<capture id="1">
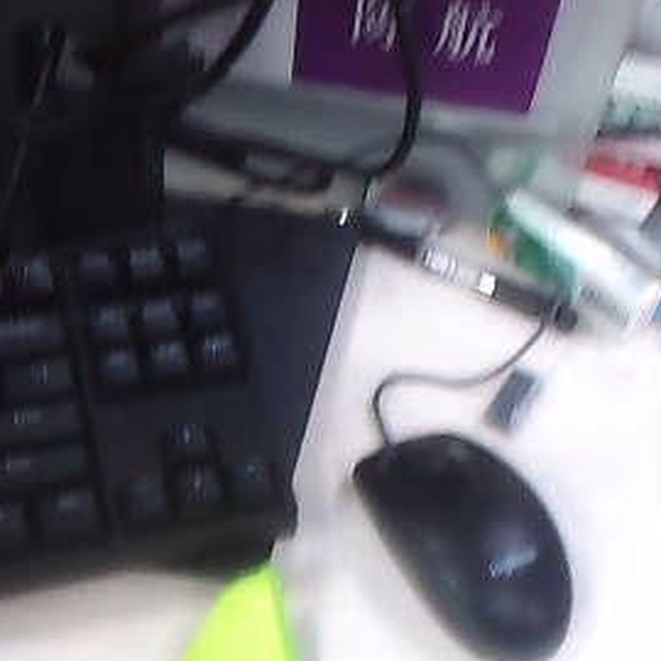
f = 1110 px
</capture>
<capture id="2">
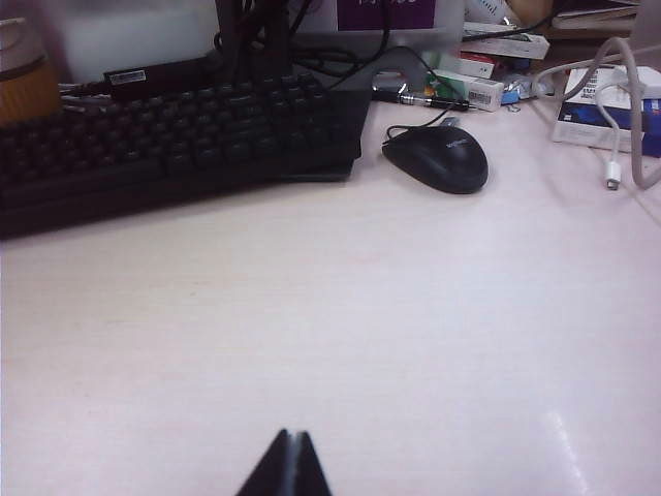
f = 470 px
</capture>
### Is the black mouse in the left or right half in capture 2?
right

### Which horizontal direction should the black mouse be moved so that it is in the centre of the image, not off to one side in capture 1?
left

